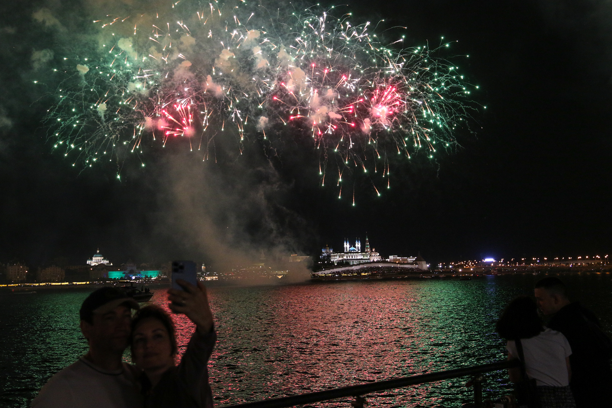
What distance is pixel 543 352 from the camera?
131 inches

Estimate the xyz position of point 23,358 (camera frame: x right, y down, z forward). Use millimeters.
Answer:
(-15037, 8267, 26214)

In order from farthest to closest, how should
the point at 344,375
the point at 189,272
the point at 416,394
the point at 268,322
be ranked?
1. the point at 268,322
2. the point at 344,375
3. the point at 416,394
4. the point at 189,272

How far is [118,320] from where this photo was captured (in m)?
2.35

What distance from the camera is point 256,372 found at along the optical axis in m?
20.4

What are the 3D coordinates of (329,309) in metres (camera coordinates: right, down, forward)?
(2.45, 10.98, 50.75)

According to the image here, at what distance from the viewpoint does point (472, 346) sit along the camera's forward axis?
2471cm

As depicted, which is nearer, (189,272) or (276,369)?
(189,272)

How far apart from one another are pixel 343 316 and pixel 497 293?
128ft

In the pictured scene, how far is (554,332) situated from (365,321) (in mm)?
35262

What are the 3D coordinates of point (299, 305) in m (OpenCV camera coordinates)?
(-0.70, 12.11, 58.17)

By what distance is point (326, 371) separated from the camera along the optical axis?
19.7m

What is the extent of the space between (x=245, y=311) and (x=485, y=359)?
35.3 meters

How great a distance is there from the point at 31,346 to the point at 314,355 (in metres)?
19.0

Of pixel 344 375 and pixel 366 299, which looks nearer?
pixel 344 375

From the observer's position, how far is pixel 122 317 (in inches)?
93.1

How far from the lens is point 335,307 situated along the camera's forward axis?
5381cm

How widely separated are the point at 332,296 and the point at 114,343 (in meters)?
75.2

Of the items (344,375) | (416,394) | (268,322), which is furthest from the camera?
(268,322)

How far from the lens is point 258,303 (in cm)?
6459

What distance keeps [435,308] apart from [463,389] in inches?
1349

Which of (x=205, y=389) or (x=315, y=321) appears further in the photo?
(x=315, y=321)

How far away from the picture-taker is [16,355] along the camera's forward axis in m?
27.4
